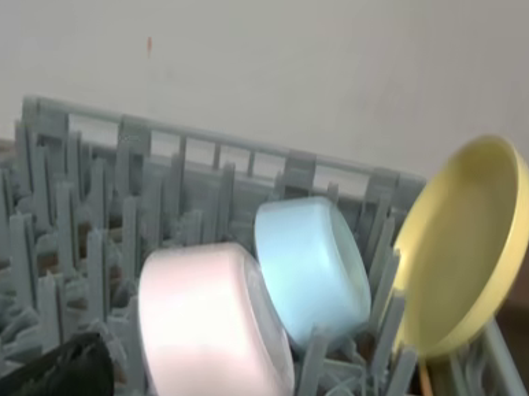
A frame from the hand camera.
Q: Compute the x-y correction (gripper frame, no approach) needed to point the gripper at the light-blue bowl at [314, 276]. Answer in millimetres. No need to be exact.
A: left: 3 mm, down: 99 mm
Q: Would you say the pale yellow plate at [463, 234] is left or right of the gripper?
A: right
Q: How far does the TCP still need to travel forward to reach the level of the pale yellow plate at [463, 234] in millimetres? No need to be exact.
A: 241 mm
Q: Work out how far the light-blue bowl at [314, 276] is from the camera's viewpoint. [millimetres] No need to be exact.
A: 286 mm
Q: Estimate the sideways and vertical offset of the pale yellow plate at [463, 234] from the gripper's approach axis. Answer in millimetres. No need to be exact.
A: right: 117 mm, down: 115 mm
